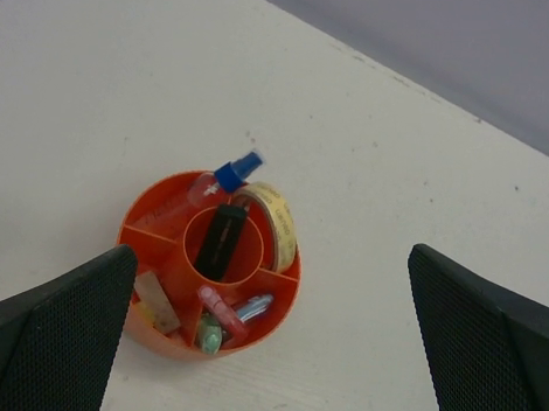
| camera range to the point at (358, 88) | 25.6 inches |
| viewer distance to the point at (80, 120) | 18.3 inches |
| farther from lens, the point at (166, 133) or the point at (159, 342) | the point at (166, 133) |
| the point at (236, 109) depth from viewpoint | 21.6 inches |
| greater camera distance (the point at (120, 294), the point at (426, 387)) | the point at (426, 387) |
